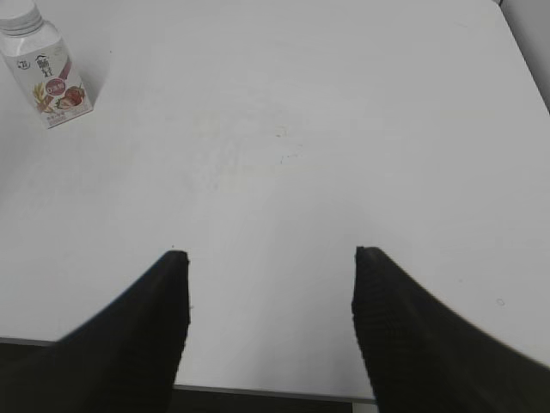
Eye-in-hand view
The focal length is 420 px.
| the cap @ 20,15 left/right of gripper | left |
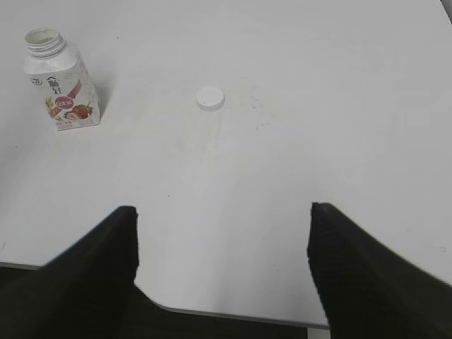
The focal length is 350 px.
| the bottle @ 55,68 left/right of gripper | left |
